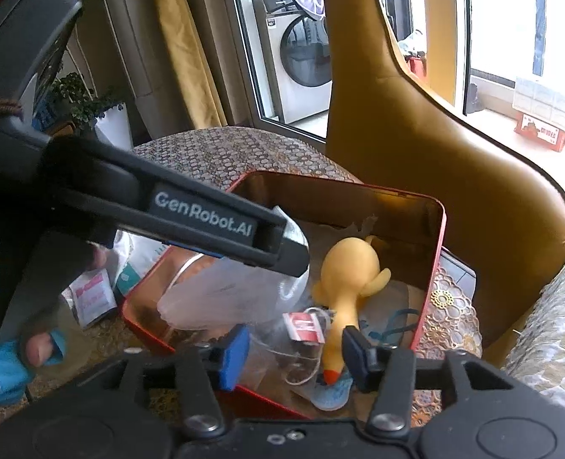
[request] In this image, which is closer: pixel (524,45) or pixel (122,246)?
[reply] pixel (122,246)
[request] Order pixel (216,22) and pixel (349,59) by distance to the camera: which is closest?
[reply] pixel (349,59)
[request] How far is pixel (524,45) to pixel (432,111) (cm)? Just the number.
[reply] 185.5
